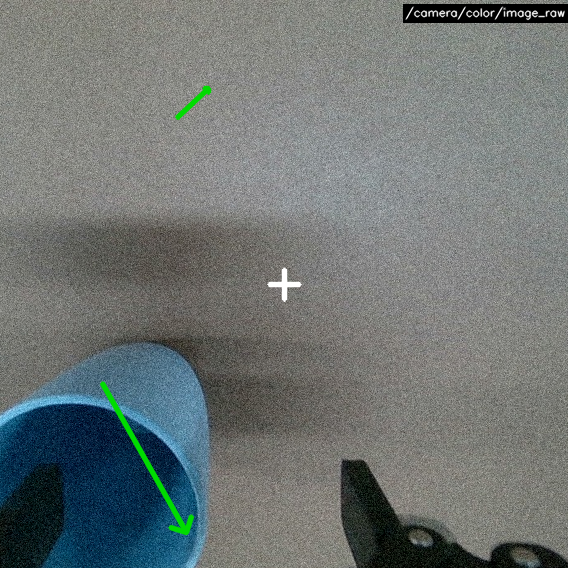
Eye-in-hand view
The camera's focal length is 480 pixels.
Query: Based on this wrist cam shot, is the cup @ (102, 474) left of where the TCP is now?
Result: Yes.
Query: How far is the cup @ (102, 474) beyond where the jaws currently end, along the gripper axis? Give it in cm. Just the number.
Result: 4.9
